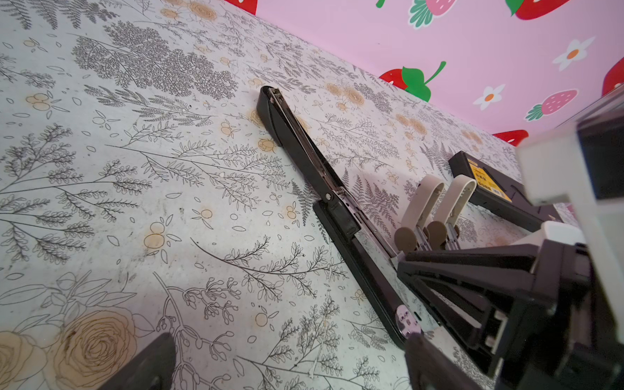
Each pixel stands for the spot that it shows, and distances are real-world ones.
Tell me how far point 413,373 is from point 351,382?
111mm

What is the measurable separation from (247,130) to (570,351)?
271 mm

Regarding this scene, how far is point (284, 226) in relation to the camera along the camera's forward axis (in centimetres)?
21.7

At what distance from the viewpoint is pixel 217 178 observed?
211 mm

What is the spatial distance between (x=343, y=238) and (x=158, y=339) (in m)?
0.174

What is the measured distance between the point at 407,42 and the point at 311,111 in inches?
12.73

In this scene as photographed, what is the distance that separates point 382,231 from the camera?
27.8 cm

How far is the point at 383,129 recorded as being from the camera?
0.410m

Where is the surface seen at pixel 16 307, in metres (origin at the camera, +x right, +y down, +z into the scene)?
(-0.160, 0.057, 0.110)

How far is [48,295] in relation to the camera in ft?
0.389

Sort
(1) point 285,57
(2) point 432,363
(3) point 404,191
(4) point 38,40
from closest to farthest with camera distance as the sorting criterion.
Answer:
(2) point 432,363 → (4) point 38,40 → (3) point 404,191 → (1) point 285,57

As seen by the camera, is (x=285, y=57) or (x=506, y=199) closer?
(x=285, y=57)

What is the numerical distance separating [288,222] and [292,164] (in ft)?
0.235

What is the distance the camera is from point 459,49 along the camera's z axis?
0.542 m

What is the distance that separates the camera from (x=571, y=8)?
0.510 meters

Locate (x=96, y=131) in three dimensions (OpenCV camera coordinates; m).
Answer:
(-0.176, -0.049, 0.181)

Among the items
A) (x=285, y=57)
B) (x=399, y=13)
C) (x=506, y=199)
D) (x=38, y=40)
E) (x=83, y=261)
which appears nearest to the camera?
(x=83, y=261)

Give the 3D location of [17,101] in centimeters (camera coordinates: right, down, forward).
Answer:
(-22.4, -6.7, 16.5)

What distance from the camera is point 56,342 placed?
0.111 meters

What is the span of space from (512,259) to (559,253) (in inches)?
0.92

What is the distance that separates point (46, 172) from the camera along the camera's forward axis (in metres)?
0.149

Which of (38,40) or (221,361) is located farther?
(38,40)
